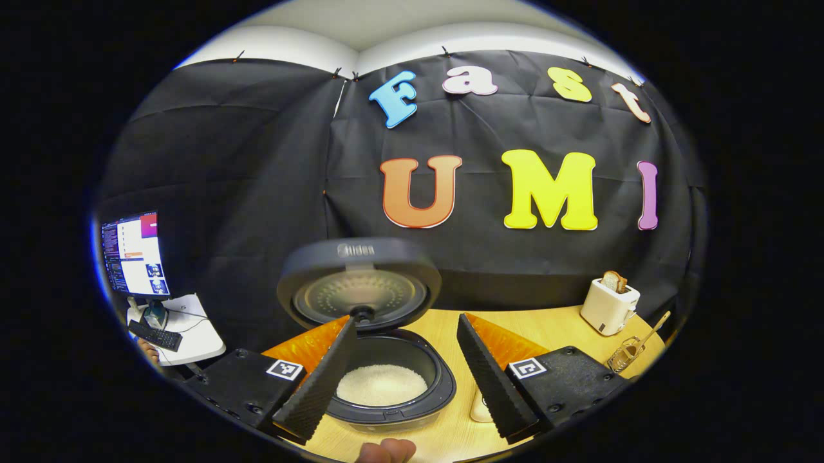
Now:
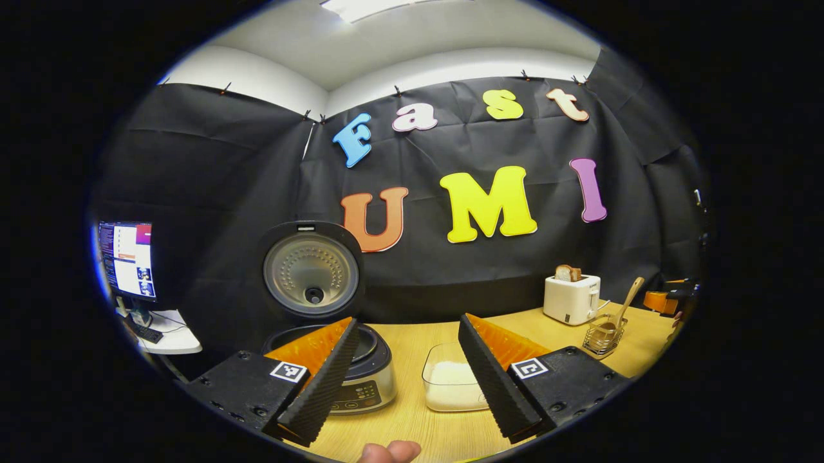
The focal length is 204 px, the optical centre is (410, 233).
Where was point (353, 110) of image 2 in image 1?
[392, 67]
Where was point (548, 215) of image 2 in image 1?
[609, 214]
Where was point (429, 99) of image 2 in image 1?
[484, 63]
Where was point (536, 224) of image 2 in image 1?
[597, 221]
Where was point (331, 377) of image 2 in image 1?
on the gripper
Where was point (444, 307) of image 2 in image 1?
[490, 299]
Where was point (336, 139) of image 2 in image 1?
[373, 97]
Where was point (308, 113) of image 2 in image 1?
[338, 71]
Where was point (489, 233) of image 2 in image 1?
[549, 223]
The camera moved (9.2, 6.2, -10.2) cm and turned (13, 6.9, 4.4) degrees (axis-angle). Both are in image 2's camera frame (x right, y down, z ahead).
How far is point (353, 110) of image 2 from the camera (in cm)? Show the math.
Match in image 1: (392, 67)
Lens distortion: too large to triangulate
Depth by eye ≈ 97.7 cm
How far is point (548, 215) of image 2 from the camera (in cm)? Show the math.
Match in image 1: (609, 214)
Lens distortion: too large to triangulate
Depth by eye ≈ 61.0 cm
